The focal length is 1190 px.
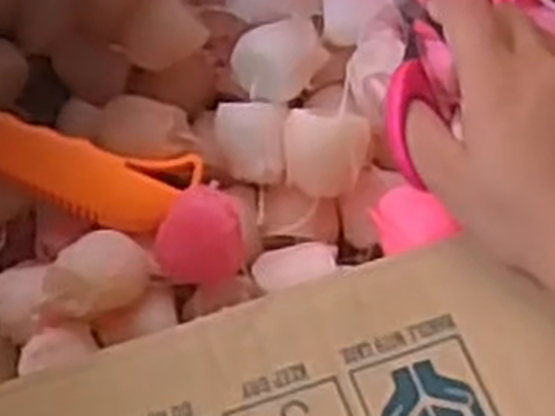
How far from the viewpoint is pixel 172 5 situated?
1.855 feet

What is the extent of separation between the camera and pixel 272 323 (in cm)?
47.0

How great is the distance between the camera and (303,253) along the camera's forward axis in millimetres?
551

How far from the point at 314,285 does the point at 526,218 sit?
3.46 inches

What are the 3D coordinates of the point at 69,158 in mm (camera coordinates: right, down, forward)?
(-96, -23, 546)

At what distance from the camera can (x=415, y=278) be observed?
1.563 ft

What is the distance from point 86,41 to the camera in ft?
1.928

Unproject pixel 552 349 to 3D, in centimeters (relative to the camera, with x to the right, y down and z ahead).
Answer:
(10.5, 5.4, 46.0)

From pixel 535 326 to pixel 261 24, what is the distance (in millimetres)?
199

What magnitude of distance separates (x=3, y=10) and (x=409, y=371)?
286mm

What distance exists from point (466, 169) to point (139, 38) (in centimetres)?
18.7

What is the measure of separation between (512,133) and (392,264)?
74 mm

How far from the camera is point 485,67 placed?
455 millimetres

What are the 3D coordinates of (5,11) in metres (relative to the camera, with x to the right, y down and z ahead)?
(-0.139, -0.100, 0.598)

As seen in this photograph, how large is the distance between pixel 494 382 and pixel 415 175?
8.6 cm

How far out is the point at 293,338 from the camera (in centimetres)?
46.7

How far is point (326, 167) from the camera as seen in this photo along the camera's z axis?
544 millimetres

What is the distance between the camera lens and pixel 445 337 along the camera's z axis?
464mm
